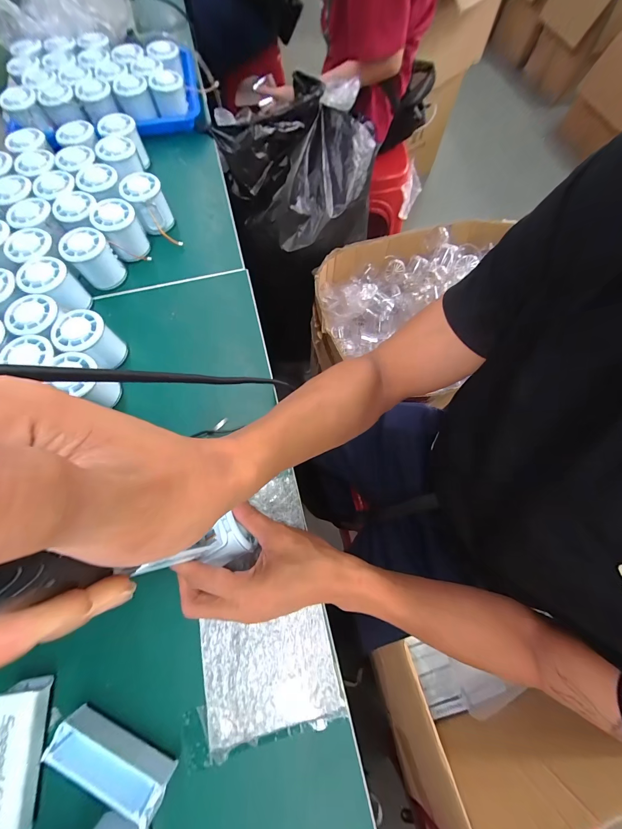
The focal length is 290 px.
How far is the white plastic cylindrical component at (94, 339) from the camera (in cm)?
36.2
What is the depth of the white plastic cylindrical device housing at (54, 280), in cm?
38.5
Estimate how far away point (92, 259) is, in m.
0.377
